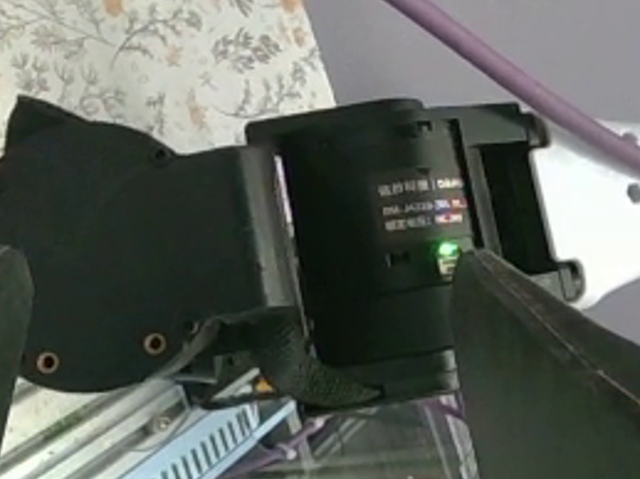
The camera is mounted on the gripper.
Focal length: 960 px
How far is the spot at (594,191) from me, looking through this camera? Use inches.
about 11.6 inches
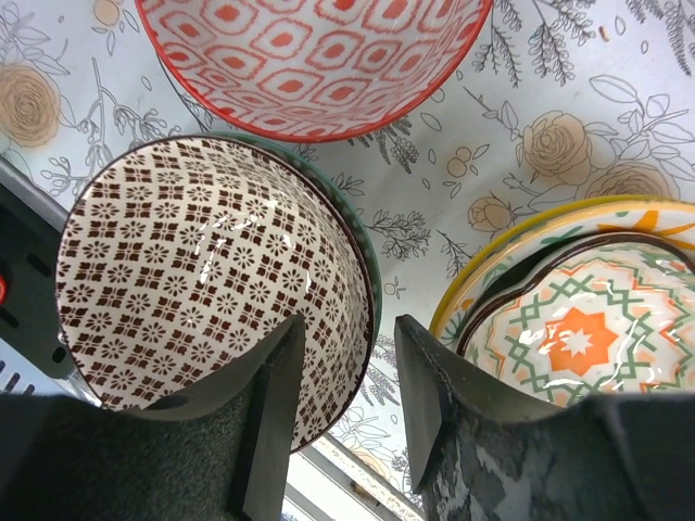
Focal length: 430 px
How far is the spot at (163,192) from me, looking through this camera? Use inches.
about 6.5 inches
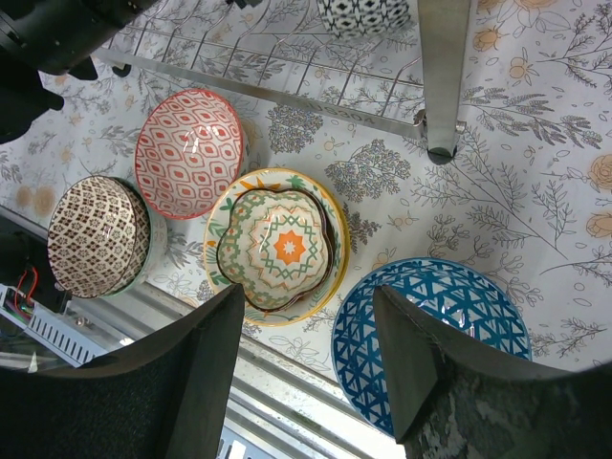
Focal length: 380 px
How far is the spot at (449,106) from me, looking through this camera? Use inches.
about 8.3 inches
